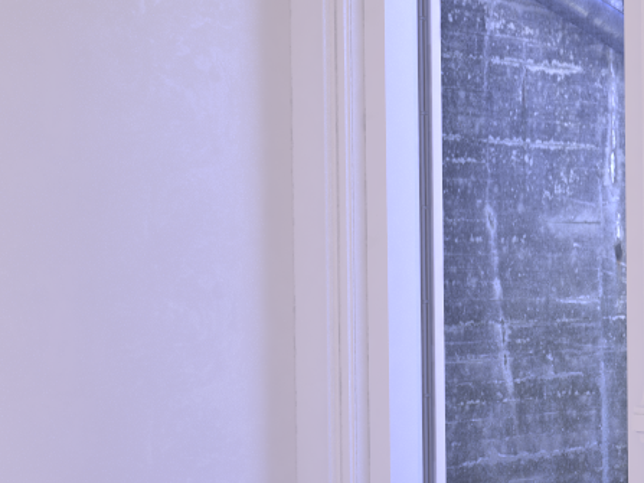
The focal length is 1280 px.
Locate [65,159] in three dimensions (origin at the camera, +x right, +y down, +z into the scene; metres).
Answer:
(-0.70, -0.22, 3.46)

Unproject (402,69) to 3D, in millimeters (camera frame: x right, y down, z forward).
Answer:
(232, -494, 3743)

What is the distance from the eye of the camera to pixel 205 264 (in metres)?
3.74

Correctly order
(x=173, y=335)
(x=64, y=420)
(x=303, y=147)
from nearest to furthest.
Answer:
(x=64, y=420) → (x=173, y=335) → (x=303, y=147)

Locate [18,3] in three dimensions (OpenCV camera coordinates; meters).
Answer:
(-0.81, -0.63, 3.39)

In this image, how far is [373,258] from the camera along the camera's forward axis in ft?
12.2

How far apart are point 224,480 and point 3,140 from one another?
1191 mm

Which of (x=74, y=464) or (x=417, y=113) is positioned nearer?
(x=74, y=464)

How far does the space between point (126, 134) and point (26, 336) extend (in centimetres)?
64

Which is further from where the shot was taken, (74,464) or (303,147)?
(303,147)

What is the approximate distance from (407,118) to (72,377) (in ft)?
3.98

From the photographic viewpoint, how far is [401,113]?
3.73 m

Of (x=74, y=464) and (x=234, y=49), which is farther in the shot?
(x=234, y=49)

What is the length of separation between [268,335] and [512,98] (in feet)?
3.35

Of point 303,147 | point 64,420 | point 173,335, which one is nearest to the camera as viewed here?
point 64,420

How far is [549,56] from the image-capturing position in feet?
12.9

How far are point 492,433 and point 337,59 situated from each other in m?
1.20

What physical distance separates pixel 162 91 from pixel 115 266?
523 mm

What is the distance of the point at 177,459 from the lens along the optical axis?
3.65 meters

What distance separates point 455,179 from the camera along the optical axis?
384 centimetres

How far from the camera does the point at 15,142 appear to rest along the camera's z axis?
3368 mm

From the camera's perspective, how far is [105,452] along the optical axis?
351 centimetres

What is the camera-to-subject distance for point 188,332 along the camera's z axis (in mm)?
3691
